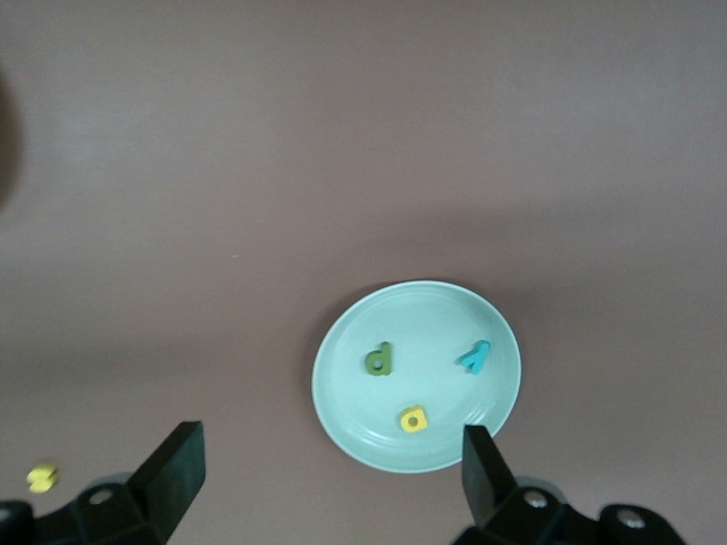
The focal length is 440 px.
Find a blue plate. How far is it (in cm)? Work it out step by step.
Location: (433, 323)
Edges: (331, 439), (499, 312)
Span in the image = sqrt((499 - 331)^2 + (439 - 312)^2) = 211 px
Actual span ≈ 20.0 cm
Depth = focal length * actual span / span in the image = 440 * 20.0 / 211 = 41.7 cm
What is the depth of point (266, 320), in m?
0.415
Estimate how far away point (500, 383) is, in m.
0.434
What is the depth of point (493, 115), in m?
0.390
